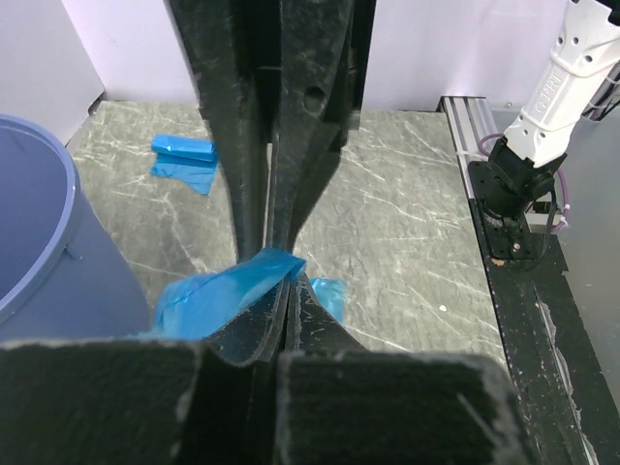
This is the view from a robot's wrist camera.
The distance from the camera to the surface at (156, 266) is 22 in.
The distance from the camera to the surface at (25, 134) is 13 in.
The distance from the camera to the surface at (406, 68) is 29 in.
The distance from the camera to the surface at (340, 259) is 23 in.
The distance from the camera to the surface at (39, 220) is 16 in.
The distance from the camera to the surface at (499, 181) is 22 in.
